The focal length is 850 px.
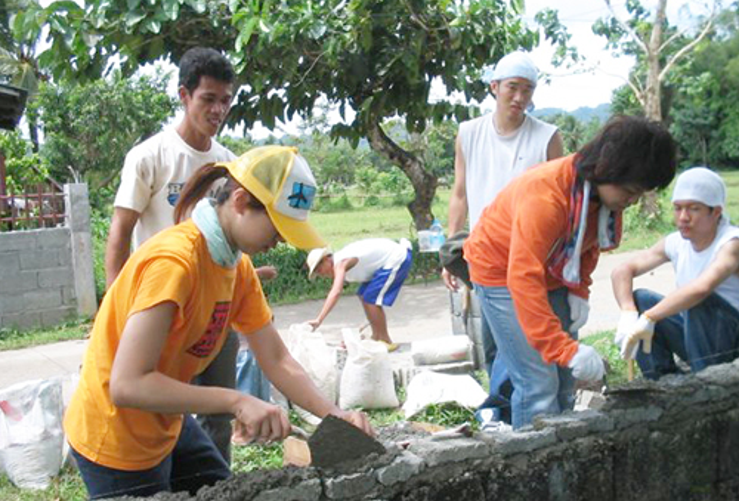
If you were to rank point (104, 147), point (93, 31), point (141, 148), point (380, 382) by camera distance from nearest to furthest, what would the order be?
point (141, 148), point (380, 382), point (93, 31), point (104, 147)

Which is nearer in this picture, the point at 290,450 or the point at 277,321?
the point at 290,450

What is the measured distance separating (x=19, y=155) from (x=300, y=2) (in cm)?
1084

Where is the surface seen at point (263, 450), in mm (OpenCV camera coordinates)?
(-533, 1008, 4312)

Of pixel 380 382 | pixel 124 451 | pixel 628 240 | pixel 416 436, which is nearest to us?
pixel 124 451

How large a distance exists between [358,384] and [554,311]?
195 cm

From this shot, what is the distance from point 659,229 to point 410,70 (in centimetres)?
839

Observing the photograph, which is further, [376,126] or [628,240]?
[628,240]

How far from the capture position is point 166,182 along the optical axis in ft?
11.4

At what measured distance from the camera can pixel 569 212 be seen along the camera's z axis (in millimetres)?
2900

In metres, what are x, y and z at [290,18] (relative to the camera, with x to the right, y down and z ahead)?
(-0.67, -1.96, 7.23)

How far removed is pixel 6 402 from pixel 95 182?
16422 mm

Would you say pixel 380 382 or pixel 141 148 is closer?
pixel 141 148

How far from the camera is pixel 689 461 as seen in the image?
9.05ft

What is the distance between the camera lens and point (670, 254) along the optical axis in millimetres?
4045

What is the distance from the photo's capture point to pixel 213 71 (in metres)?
3.45

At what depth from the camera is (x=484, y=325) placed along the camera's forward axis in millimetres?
3995

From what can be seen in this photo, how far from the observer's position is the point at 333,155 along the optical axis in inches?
1087

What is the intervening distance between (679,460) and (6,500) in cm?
290

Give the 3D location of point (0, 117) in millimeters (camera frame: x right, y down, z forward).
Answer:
(-6427, -2319, 15063)

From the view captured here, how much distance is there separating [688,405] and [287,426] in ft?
4.87

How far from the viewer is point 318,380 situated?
16.5 feet

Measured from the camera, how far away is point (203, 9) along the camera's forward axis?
7.21m
